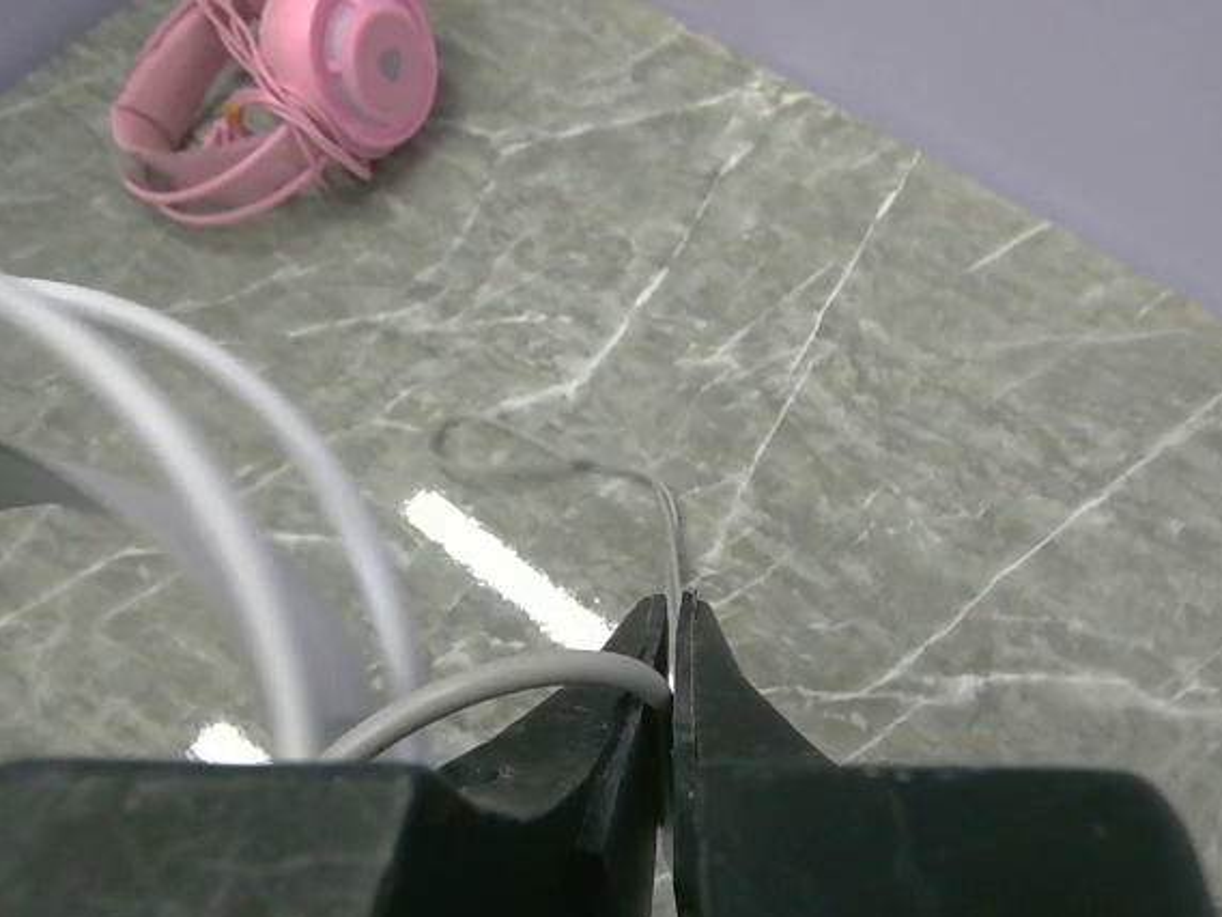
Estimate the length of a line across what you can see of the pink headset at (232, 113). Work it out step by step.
Real span ≈ 19.0 cm
Edges: (112, 113), (429, 113)
Apparent span = 429 − 112 = 317 px
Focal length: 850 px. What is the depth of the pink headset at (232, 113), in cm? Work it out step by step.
Distance from the camera = focal length × real span / apparent span = 850 × 19.0 / 317 = 50.9 cm
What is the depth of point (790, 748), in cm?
8.6
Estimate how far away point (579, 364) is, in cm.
48.7
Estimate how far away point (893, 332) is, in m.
0.49
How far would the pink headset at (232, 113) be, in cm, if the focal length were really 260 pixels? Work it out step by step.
Distance from the camera = focal length × real span / apparent span = 260 × 19.0 / 317 = 15.6 cm
